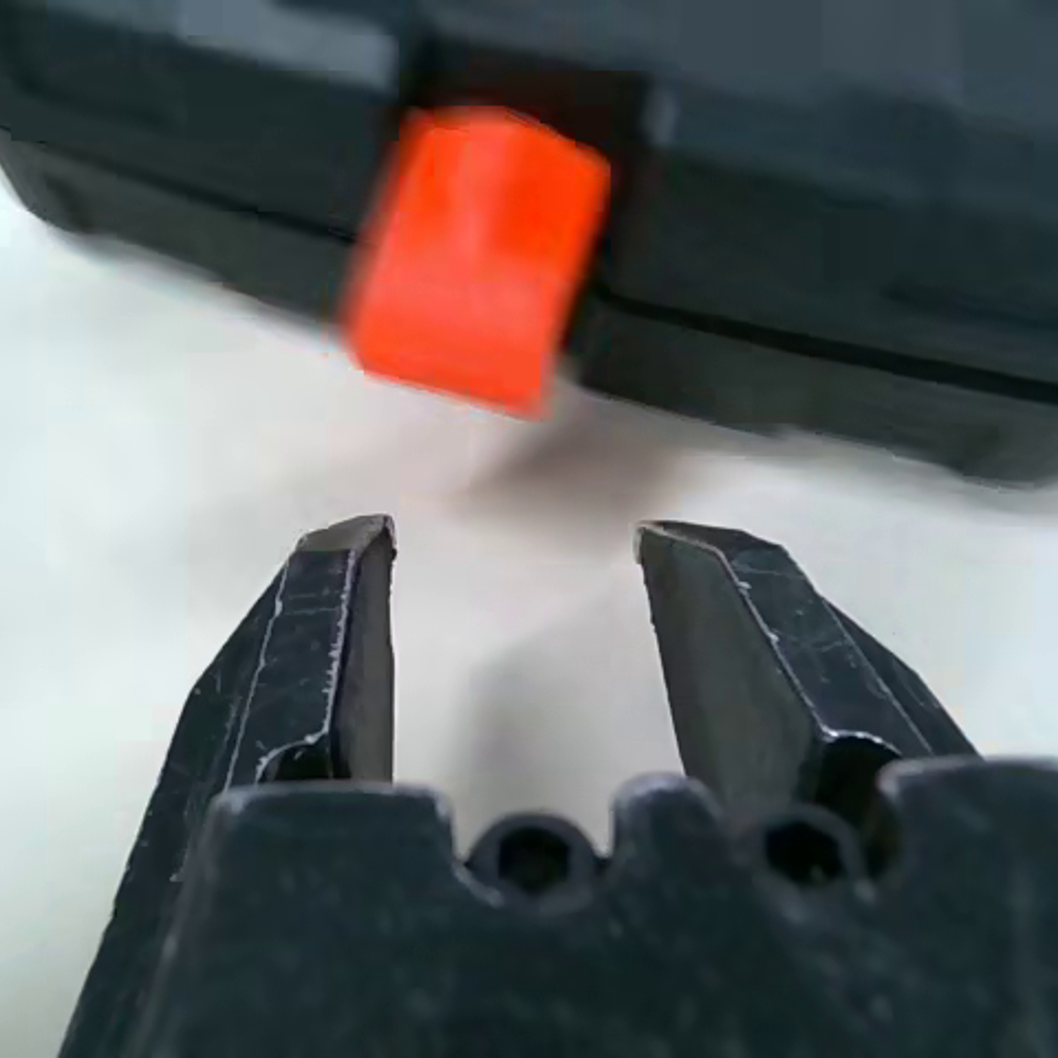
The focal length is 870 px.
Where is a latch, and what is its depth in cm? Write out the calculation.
Pixel: (477, 252)
Edges: (429, 391), (518, 118)
Size in the image = sqrt((518 - 429)**2 + (391 - 118)**2) = 287 px
Actual size ~ 4.0 cm
Distance from the camera = focal length * actual size / size in the image = 870 * 4.0 / 287 = 12.1 cm
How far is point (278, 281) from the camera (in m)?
0.165
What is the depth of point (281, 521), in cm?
14.3
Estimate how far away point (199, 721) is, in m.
0.067
